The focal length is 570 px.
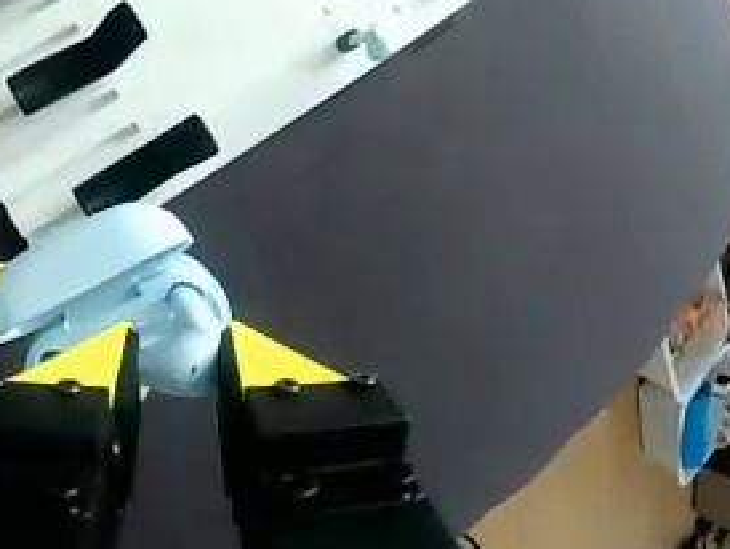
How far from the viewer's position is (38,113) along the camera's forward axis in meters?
0.230

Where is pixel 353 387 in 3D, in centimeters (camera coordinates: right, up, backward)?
(-0.1, -1.9, -9.6)

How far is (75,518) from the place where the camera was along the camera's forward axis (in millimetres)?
65

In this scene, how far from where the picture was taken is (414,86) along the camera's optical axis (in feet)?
1.044

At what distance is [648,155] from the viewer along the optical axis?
420 millimetres

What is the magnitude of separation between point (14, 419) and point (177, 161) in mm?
185

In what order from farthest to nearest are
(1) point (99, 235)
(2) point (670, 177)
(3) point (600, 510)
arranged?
1. (3) point (600, 510)
2. (2) point (670, 177)
3. (1) point (99, 235)

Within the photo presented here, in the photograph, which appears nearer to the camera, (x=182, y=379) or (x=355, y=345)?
(x=182, y=379)

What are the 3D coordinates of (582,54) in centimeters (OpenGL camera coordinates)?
(16.9, 14.5, -37.3)

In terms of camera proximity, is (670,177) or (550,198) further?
(670,177)

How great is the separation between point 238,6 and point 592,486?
5.508 feet

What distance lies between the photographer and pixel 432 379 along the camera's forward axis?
0.361 m

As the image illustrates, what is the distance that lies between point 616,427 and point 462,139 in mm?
1467

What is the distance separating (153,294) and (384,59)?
24.0cm

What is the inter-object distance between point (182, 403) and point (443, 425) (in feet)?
0.567

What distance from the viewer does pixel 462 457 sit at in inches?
15.28

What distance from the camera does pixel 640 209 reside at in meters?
0.424

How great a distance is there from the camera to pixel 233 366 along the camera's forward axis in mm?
102

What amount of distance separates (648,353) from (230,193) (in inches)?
15.59

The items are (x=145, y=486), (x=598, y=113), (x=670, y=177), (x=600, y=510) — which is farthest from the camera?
(x=600, y=510)

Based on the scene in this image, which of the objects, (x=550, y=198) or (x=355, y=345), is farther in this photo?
(x=550, y=198)

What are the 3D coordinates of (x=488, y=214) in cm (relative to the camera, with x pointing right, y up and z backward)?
(8.0, 3.4, -35.5)

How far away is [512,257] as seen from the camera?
1.214 feet
